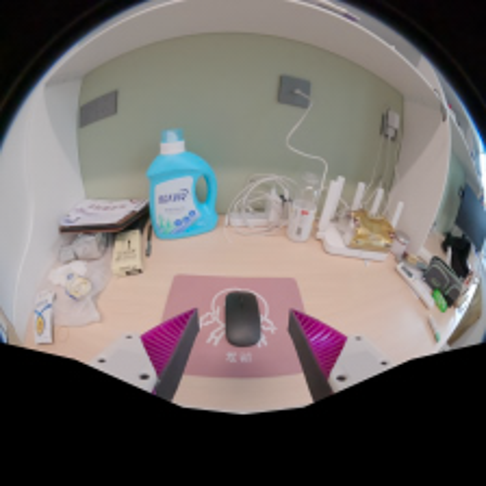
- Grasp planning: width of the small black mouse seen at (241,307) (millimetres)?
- Around 53 millimetres, I'd say.
